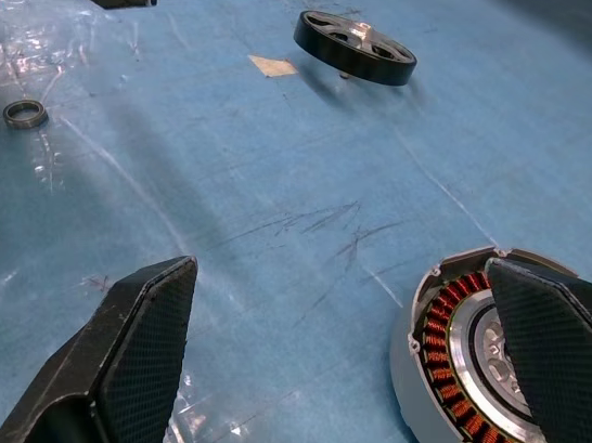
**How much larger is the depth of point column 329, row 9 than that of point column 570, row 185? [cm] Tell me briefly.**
I'd say 10.7 centimeters.

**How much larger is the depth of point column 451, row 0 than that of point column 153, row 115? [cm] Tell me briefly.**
I'd say 18.4 centimeters.

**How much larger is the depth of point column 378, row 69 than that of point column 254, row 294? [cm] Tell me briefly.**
I'd say 9.2 centimeters.

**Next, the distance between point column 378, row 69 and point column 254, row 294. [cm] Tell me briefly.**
Somewhere around 17.3 centimeters.

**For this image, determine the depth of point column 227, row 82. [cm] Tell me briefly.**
Its depth is about 27.9 centimeters.

